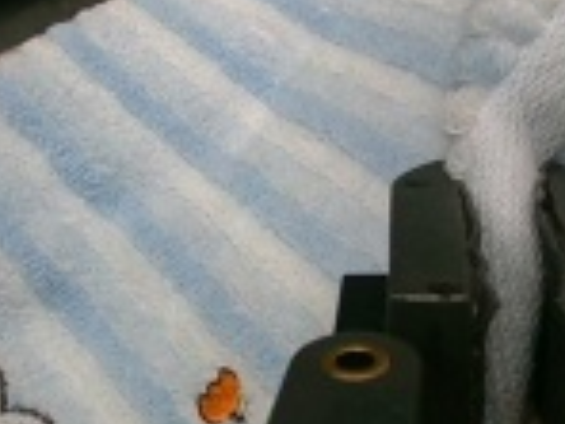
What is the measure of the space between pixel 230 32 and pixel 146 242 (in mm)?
51

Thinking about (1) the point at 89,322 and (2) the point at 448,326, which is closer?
(2) the point at 448,326

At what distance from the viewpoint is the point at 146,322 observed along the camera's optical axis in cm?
14.2

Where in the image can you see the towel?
(89,276)

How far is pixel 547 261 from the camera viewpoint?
8.9 cm

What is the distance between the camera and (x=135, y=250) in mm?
154

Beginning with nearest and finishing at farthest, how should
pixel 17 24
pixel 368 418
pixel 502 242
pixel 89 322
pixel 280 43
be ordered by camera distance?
pixel 368 418 → pixel 502 242 → pixel 89 322 → pixel 280 43 → pixel 17 24

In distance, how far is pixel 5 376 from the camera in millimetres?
141

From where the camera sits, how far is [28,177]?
165 millimetres

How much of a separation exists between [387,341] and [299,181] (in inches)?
3.27

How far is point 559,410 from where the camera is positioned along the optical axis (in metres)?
0.08

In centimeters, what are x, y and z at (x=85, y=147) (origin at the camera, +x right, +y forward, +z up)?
(-3.7, 17.0, 1.3)

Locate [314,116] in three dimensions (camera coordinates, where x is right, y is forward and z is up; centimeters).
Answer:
(0.7, 16.3, 1.9)

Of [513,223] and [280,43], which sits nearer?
[513,223]

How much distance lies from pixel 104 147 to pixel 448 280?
0.343ft

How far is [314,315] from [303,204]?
0.089 feet

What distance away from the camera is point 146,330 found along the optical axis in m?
0.14

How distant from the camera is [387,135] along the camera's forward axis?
0.497 feet
